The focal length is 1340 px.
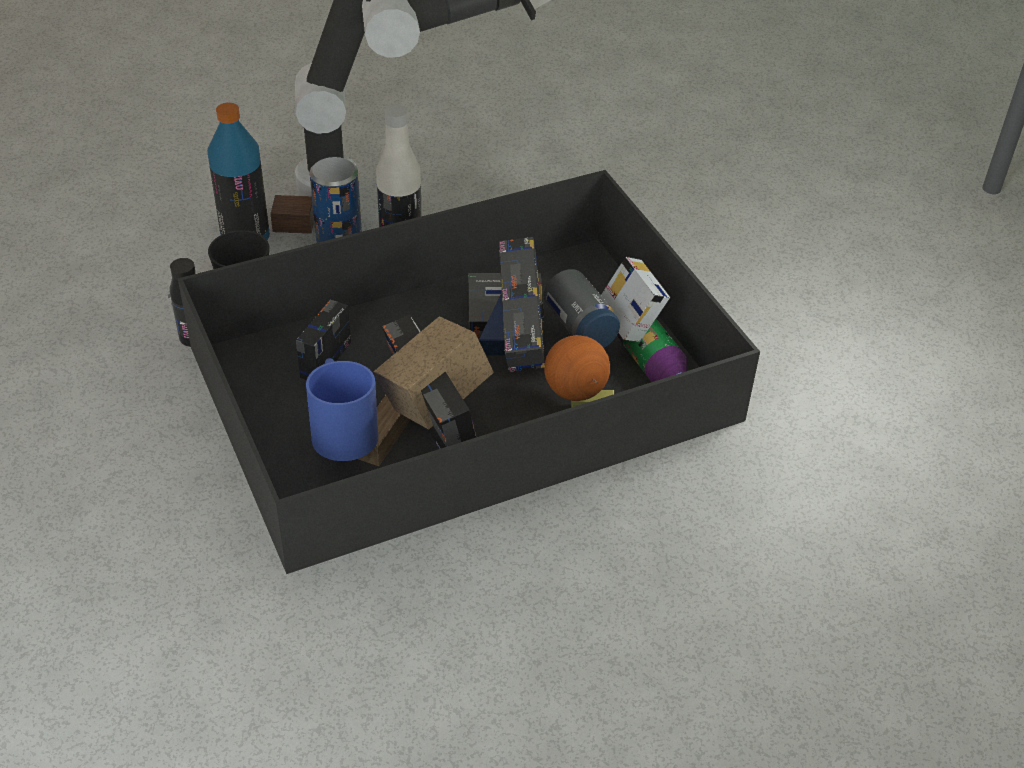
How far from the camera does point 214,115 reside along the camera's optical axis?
7.023ft

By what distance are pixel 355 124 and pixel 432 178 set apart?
19.0cm

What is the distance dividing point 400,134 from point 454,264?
0.645 ft

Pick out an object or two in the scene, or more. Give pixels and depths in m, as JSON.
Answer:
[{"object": "block", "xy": [292, 214], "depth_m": 1.908}]

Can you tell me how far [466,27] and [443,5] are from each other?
24.83 inches

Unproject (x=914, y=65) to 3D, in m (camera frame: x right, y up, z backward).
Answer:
(0.691, 0.547, -2.306)

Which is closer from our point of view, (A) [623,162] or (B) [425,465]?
(B) [425,465]

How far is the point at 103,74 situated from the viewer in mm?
2217

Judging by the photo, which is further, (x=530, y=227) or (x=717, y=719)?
(x=530, y=227)

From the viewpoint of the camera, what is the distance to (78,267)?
1865 mm

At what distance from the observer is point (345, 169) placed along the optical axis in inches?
72.42

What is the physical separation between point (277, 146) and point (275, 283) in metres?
0.427

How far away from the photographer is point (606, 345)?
67.05 inches

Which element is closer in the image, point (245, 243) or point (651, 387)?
point (651, 387)

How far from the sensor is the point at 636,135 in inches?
83.95

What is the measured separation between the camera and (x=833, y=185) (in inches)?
80.73

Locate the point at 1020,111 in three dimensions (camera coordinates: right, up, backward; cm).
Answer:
(73.5, 39.4, -194.2)

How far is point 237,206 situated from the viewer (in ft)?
6.062
